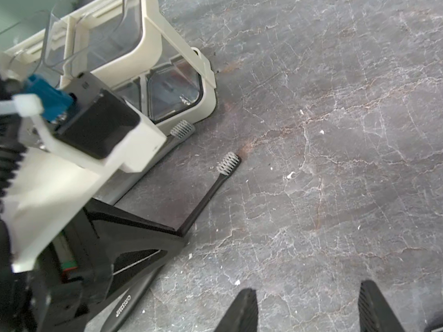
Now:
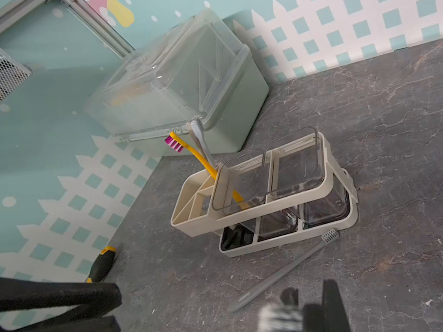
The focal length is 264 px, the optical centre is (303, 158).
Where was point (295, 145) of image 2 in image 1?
[103, 4]
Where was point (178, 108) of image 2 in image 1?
out of view
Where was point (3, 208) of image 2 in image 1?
out of view
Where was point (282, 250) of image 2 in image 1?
hidden
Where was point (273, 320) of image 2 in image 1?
moved
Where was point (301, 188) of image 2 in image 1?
[111, 56]
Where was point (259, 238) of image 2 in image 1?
hidden
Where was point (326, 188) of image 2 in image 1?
[148, 54]
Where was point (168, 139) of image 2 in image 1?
out of view
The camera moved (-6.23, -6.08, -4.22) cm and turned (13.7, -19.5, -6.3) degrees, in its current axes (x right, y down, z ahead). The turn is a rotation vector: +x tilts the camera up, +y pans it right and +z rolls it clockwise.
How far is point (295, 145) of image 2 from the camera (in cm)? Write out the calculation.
Same point in image 1: (103, 4)
Lens distortion: small, but non-square pixels can throw off triangulation
Estimated depth ~ 34.3 cm
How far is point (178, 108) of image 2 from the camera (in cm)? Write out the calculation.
Same point in image 1: out of view, so can't triangulate
Estimated depth ~ 48.9 cm
